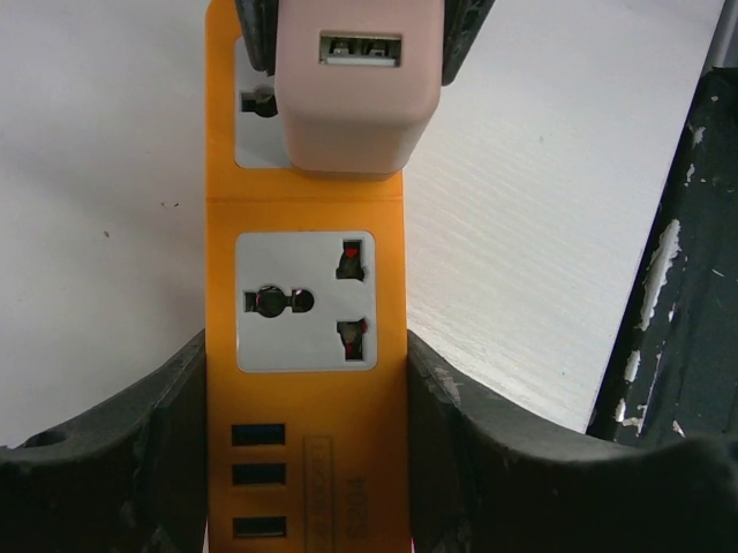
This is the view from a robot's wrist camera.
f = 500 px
### If the rule is 'grab the orange socket strip unless it is farther from the camera than the pale pink USB plug', should the orange socket strip be grabbed?
no

### If the free white outlet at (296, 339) and the pale pink USB plug were towed in a line straight toward the camera, would the pale pink USB plug be in front?
yes

